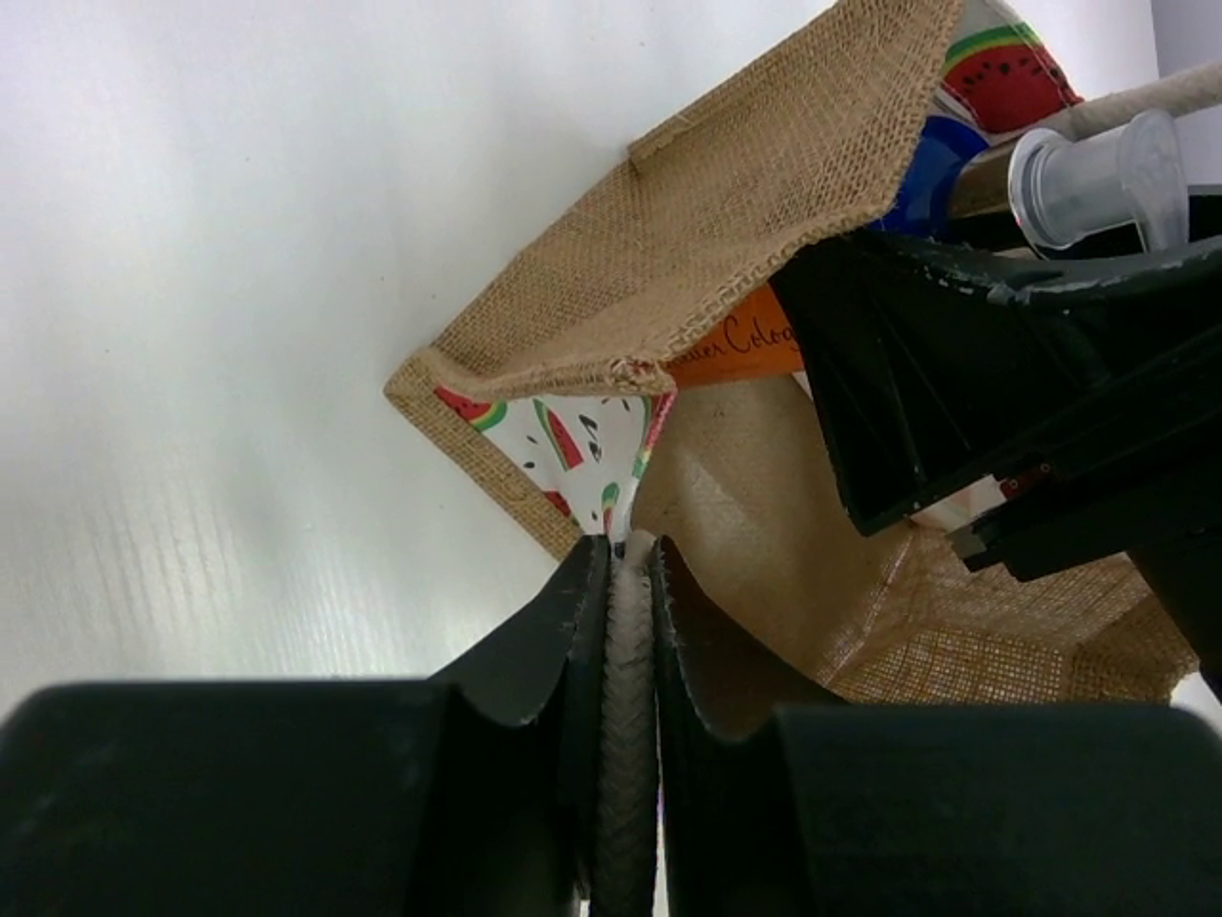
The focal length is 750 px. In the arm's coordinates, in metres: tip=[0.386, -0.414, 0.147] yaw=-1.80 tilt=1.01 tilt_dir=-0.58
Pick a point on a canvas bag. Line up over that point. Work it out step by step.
Canvas bag: pixel (791, 153)
Where the gripper would land: (457, 532)
Error right in the picture ~ 0.048 m
Error up in the picture ~ 0.094 m
Picture right, in the arm's axes = (cos(yaw), sin(yaw)) = (cos(-1.80), sin(-1.80)) = (-0.227, -0.974)
Picture up, in the arm's axes = (-sin(yaw), cos(yaw)) = (0.974, -0.227)
Move = error right * picture right + error up * picture up = 0.048 * (-0.227, -0.974) + 0.094 * (0.974, -0.227) = (0.081, -0.068) m
Target = tip + move = (0.386, -0.414) + (0.081, -0.068) = (0.467, -0.482) m
Distance to move = sqrt(0.081**2 + (-0.068)**2) = 0.106 m
Already lined up (within 0.02 m)? 0.106 >= 0.02, so no
